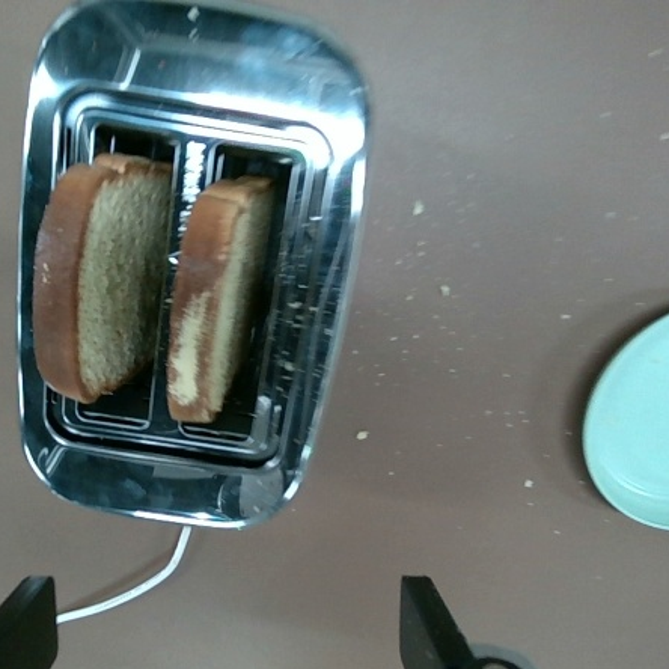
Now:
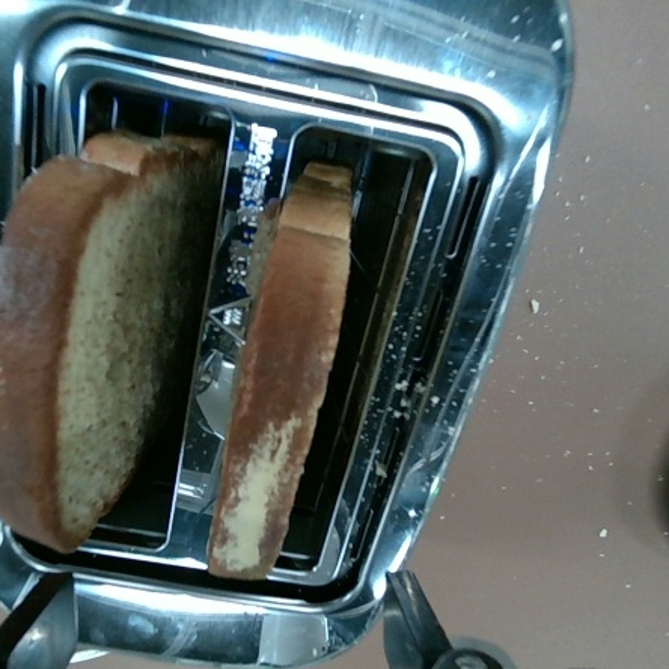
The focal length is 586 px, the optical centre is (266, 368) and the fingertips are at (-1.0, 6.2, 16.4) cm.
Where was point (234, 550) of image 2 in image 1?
[181, 385]
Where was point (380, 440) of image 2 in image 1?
[285, 344]
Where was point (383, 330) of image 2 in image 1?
[277, 267]
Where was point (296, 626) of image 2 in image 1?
[240, 485]
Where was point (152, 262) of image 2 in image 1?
[135, 229]
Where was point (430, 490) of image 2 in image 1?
[322, 377]
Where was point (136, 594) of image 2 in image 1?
[128, 456]
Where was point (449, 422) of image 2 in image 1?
[327, 325]
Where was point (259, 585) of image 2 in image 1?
[214, 456]
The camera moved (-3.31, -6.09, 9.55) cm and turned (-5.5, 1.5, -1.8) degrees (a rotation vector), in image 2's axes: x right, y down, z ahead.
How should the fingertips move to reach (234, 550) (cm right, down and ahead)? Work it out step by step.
Same point in image 1: (181, 385)
Lens distortion: small
Corrected for the turn = (181, 385) rotated by (5.5, -1.5, 1.8) degrees = (165, 326)
Disparity in y = 326 − 550 = -224 px
Pixels from centre = 326 − 368 = -42 px
Depth = (focal length × move down − pixels from centre × move ahead) / disparity = (586 × (-6.09) − (-42) × 9.55) / (-224) = (-3568.74 − (-401.1)) / (-224) = -3167.64 / (-224) = 14.1 cm
Right of the camera = (x − centre x) × depth / focal length = (234 − 266) × 14.1 / 586 = -0.8 cm
Down from the camera = (y − centre y) × depth / focal length = (550 − 368) × 14.1 / 586 = 4.4 cm
Offset = (right, down, depth) − fingertips = (-0.8, 4.4, 14.1) − (-1.0, 6.2, 16.4) = (0.2, -1.8, -2.3) cm
Between the fingers? no
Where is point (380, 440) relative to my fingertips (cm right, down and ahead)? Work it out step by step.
Same point in image 1: (285, 344)
Lens distortion: small
Corrected for the turn = (285, 344) rotated by (5.5, -1.5, 1.8) degrees = (271, 288)
Disparity in y = 288 − 440 = -152 px
Pixels from centre = 288 − 368 = -80 px
Depth = (focal length × move down − pixels from centre × move ahead) / disparity = (586 × (-6.09) − (-80) × 9.55) / (-152) = (-3568.74 − (-764)) / (-152) = -2804.74 / (-152) = 18.5 cm
Right of the camera = (x − centre x) × depth / focal length = (380 − 266) × 18.5 / 586 = 3.6 cm
Down from the camera = (y − centre y) × depth / focal length = (440 − 368) × 18.5 / 586 = 2.3 cm
Offset = (right, down, depth) − fingertips = (3.6, 2.3, 18.5) − (-1.0, 6.2, 16.4) = (4.6, -3.9, 2.1) cm
Between the fingers? no
